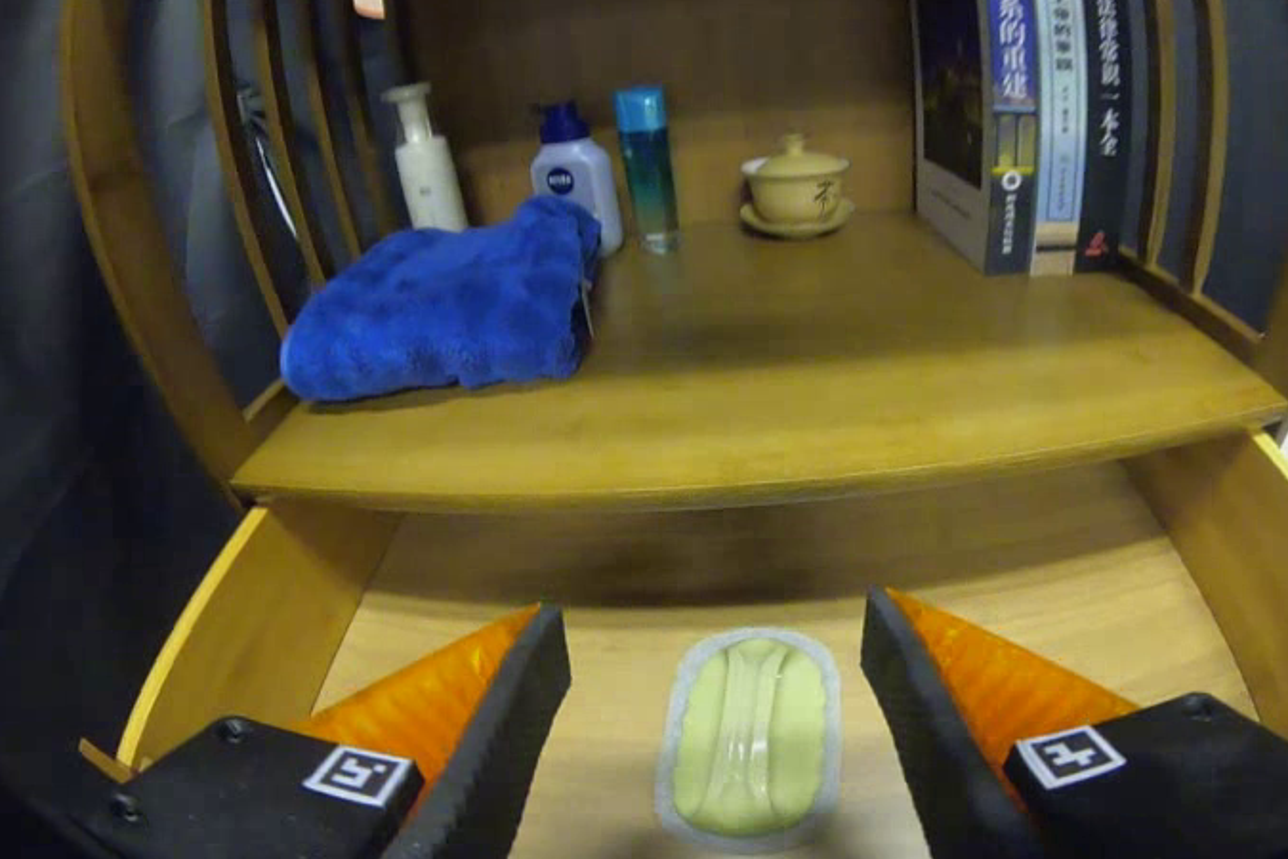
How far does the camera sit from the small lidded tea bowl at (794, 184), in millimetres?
431mm.
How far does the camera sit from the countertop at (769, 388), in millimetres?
285mm.
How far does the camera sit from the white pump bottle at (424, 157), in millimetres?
413mm.
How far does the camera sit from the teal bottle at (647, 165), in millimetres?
436mm.
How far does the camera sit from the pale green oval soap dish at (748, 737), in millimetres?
226mm.
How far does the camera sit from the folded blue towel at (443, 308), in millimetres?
281mm.
